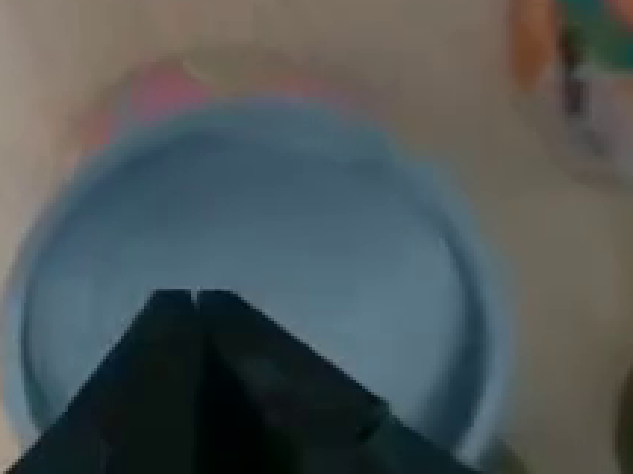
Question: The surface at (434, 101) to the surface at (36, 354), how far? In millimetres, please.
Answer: Somewhere around 89 millimetres.

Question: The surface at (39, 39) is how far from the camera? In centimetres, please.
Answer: Somewhere near 16 centimetres.

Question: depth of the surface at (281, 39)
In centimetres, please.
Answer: It's about 17 centimetres away.

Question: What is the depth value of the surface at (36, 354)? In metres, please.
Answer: It's roughly 0.12 metres from the lens.

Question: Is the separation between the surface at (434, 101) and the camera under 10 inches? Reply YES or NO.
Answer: YES.

